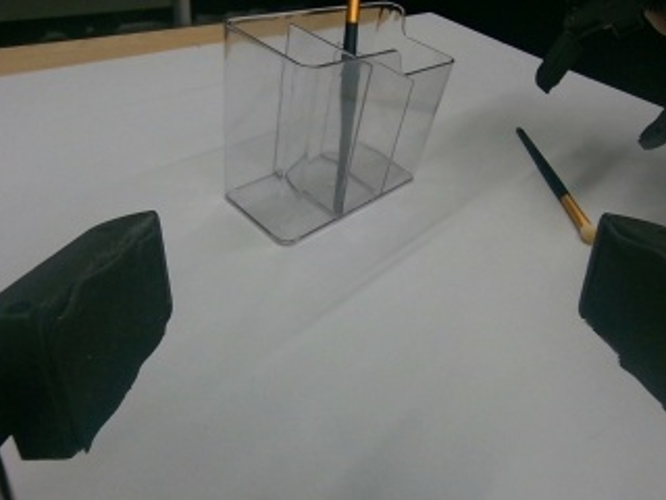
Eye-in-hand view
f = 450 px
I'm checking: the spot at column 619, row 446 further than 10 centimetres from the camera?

yes

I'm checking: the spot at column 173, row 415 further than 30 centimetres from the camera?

no

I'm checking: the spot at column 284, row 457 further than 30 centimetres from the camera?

no

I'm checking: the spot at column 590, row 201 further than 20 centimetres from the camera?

yes

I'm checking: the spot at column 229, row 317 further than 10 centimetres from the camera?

yes

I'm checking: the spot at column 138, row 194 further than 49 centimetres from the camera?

no

